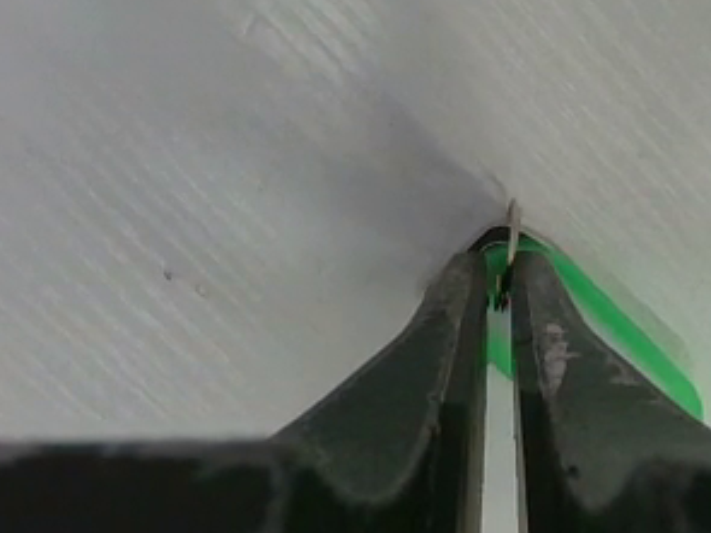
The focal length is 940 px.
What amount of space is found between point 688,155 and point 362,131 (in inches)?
1.99

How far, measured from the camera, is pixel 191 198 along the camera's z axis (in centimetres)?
15.5

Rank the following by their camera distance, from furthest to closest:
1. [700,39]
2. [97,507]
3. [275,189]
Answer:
[275,189] > [700,39] > [97,507]

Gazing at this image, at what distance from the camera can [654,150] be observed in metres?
0.140

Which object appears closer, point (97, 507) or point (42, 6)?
point (97, 507)

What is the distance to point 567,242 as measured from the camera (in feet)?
0.489

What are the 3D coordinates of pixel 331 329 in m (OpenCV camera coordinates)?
(-0.004, 0.010, 0.162)

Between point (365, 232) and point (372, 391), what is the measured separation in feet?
0.206

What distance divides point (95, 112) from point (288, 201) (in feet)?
0.105

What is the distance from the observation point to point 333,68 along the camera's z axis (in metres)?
0.142

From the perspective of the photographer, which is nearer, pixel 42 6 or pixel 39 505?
pixel 39 505

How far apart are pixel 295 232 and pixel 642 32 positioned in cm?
6.3

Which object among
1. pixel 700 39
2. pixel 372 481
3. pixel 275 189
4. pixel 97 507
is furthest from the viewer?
pixel 275 189

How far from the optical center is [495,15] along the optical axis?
13.5 centimetres

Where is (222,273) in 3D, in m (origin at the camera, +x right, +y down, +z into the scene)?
(-0.021, 0.001, 0.160)

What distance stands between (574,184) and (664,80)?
0.021 meters

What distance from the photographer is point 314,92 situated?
144 mm

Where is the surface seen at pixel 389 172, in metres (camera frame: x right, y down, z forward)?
(0.005, -0.015, 0.148)

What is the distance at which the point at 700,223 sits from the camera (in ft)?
0.474

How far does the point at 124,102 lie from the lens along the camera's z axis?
0.489 ft

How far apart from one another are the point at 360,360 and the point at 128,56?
62 millimetres

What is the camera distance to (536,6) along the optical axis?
0.133m

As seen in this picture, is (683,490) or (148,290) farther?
(148,290)
